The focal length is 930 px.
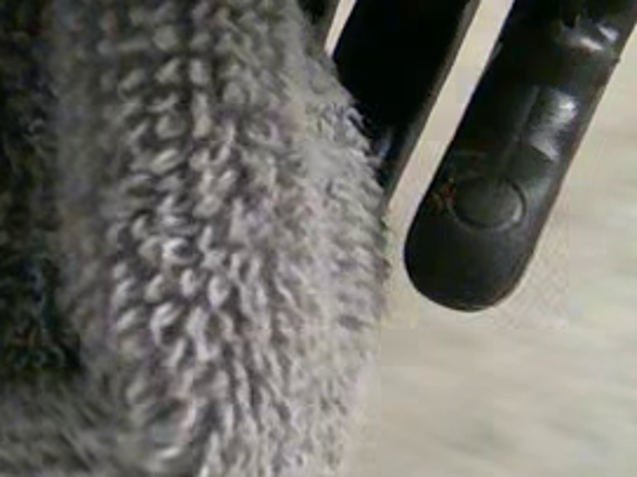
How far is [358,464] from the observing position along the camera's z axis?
557 mm

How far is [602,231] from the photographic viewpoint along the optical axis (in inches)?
24.51

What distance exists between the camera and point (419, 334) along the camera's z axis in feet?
1.93

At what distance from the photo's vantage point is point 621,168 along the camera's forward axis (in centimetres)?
64.1

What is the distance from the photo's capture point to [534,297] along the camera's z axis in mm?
603

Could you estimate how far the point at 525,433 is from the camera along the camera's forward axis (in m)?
0.57

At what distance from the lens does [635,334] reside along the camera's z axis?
0.60 meters

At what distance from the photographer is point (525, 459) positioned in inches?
22.15

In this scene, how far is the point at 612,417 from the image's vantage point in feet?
1.89
